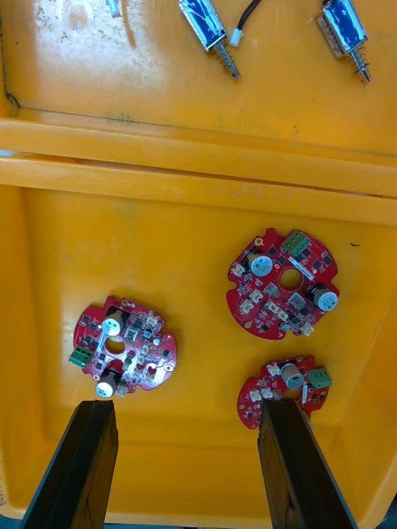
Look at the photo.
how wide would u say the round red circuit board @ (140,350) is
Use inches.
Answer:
3.6 in
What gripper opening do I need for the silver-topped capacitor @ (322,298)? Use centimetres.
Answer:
2.1 cm
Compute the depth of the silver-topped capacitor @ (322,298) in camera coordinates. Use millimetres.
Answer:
248 mm
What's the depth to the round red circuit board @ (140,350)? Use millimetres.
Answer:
279 mm
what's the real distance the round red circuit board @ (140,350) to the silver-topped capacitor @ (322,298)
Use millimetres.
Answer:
155 mm
